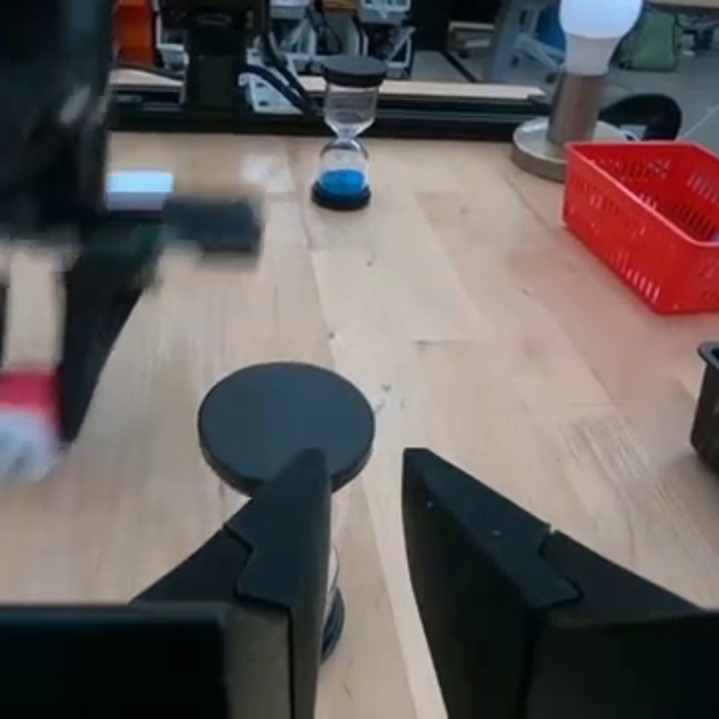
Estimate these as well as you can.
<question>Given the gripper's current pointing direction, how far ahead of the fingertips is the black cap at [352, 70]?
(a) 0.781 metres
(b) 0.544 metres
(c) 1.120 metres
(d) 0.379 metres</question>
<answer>d</answer>
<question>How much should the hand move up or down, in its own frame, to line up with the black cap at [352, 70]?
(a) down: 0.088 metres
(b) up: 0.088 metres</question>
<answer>b</answer>
